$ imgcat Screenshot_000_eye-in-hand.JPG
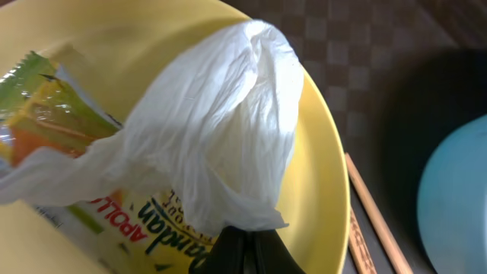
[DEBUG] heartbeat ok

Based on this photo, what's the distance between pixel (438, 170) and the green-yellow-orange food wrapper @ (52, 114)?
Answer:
~6.6 inches.
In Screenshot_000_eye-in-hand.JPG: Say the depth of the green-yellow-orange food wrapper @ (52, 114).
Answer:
~3.8 inches.
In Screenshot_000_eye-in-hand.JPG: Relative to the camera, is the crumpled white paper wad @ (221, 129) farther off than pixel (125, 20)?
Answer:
Nope.
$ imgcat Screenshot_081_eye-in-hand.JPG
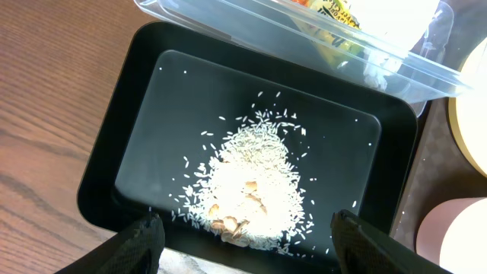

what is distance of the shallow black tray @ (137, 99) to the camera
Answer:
~9.5 inches.
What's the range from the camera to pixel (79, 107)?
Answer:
~9.8 inches.
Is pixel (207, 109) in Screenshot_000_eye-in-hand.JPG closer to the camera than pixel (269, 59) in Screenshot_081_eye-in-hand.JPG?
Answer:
Yep.
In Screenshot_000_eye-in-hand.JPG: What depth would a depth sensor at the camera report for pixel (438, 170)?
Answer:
~4.4 inches.
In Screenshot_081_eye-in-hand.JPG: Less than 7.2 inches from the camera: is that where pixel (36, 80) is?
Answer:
Nope.
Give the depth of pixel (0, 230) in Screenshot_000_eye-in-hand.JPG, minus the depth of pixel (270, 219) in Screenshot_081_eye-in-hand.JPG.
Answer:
-5.5 inches.
